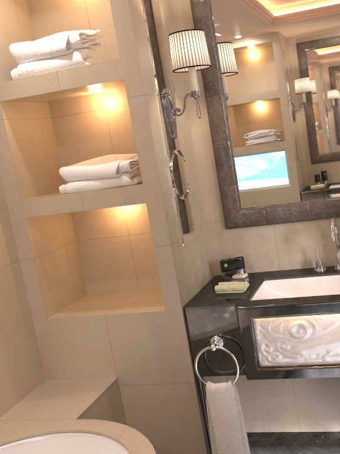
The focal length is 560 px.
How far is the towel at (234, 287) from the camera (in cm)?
261.6
